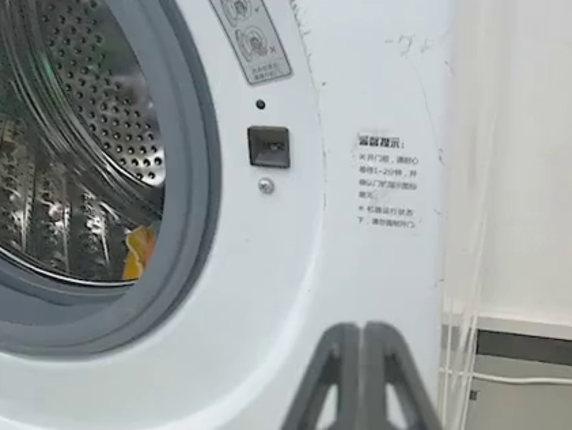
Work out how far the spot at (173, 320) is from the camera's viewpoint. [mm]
The camera is 440 mm from the spot at (173, 320).
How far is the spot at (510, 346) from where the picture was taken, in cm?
I'd estimate 92.6 cm.
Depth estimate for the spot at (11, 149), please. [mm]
That's 666 mm.
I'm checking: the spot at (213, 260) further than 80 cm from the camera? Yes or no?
No
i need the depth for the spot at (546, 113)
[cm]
Estimated at 80.4 cm.
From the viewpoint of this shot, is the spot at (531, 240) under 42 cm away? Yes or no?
No
